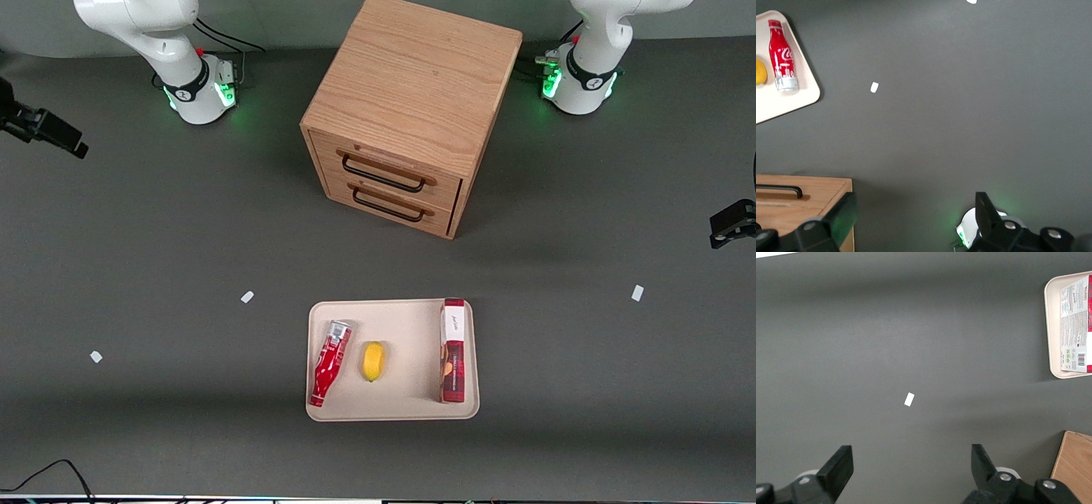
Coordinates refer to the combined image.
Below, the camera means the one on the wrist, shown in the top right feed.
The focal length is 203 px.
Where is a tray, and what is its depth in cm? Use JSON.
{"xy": [806, 95], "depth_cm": 61.9}
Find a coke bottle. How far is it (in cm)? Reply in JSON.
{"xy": [782, 54], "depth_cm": 55.8}
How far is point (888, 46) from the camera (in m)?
0.60
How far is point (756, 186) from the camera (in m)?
0.55
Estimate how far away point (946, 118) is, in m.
0.65
